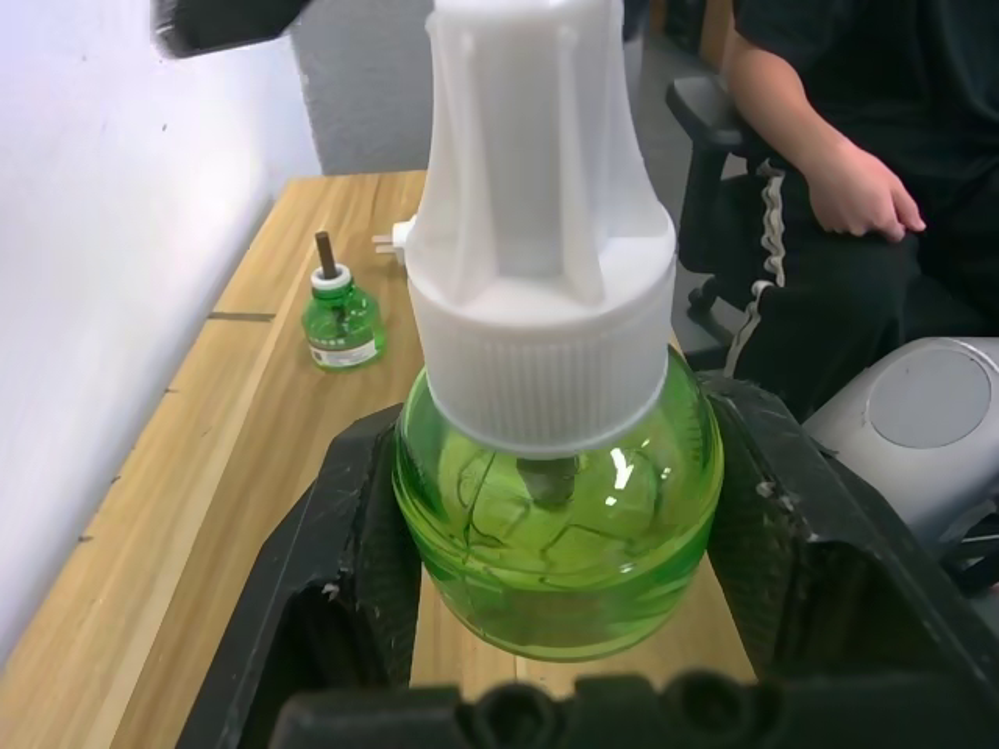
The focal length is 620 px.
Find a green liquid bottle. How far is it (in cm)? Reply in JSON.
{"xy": [598, 526], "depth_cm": 6.9}
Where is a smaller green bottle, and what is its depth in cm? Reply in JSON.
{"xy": [341, 320], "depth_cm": 32.4}
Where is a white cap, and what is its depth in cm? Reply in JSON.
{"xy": [542, 242], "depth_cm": 5.9}
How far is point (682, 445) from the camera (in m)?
0.073
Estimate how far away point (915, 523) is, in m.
0.290
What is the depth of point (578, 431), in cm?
6.4
